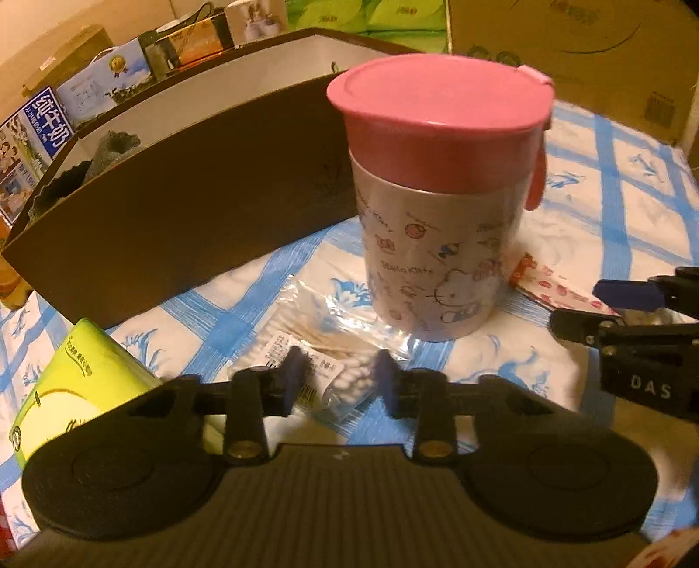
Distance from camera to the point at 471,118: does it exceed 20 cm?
no
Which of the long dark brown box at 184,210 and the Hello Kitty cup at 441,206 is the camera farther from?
the long dark brown box
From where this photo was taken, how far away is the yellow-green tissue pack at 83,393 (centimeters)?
~10.1 cm
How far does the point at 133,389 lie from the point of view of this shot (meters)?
~0.108 m
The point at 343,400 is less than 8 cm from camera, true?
no
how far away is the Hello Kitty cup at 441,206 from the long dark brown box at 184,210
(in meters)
~0.157 m
